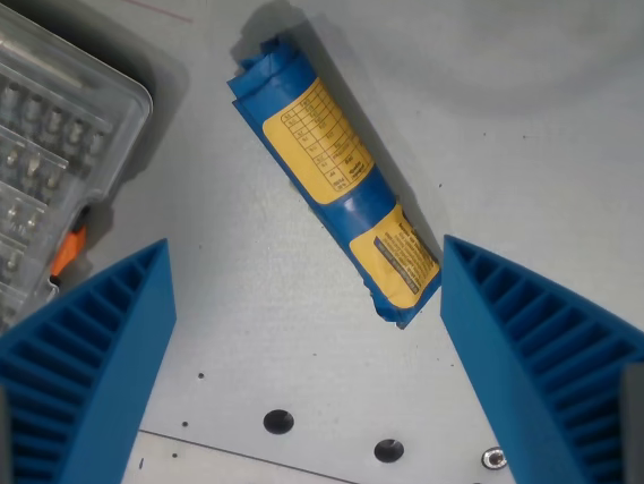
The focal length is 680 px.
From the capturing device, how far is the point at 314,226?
35.2 centimetres

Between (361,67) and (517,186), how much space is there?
10.0 cm

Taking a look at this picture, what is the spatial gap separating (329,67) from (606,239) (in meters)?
0.17

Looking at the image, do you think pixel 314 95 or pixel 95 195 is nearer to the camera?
pixel 314 95

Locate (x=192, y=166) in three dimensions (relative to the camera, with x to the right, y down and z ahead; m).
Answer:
(-0.064, -0.038, 0.339)

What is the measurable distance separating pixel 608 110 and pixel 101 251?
10.29 inches

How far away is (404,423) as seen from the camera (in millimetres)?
403

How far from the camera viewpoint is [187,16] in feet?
1.02

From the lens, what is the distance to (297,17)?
1.023 ft

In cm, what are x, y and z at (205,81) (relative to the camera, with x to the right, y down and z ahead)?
(-5.5, -7.6, 32.2)

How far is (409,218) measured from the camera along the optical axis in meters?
0.35

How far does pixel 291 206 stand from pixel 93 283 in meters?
0.23

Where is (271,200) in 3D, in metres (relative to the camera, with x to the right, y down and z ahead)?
(-0.026, -0.021, 0.346)

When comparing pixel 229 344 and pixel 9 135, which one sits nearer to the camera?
pixel 9 135

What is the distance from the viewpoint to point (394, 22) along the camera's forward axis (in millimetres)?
313

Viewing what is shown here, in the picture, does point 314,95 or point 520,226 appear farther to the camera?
point 520,226

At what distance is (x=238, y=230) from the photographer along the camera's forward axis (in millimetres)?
353

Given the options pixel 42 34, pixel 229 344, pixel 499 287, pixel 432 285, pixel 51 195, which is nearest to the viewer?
pixel 499 287

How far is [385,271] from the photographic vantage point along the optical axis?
0.33 meters

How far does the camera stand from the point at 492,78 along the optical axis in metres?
0.33

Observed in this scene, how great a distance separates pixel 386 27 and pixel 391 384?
0.20 meters

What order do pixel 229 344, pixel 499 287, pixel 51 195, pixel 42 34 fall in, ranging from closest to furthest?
1. pixel 499 287
2. pixel 42 34
3. pixel 51 195
4. pixel 229 344

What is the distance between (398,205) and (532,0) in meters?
0.11
